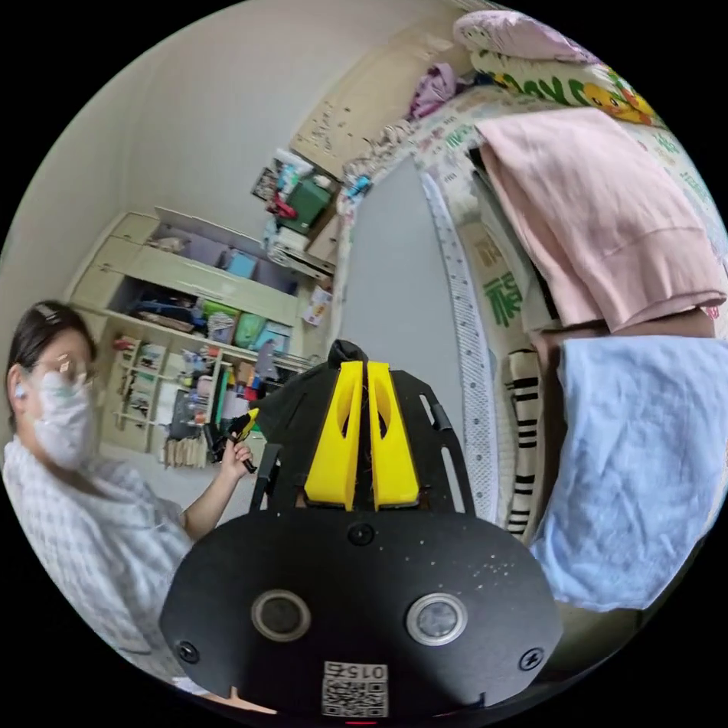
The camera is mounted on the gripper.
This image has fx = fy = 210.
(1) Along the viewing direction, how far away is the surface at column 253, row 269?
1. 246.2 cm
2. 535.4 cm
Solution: 1
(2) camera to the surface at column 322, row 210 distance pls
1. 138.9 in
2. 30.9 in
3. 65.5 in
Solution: 3
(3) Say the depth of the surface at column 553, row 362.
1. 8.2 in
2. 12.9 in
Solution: 1
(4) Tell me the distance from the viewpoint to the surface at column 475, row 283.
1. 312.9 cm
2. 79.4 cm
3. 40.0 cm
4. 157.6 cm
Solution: 3
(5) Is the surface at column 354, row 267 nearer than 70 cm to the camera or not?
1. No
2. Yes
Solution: 1
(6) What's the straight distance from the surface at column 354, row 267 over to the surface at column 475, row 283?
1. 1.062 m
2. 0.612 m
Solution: 2
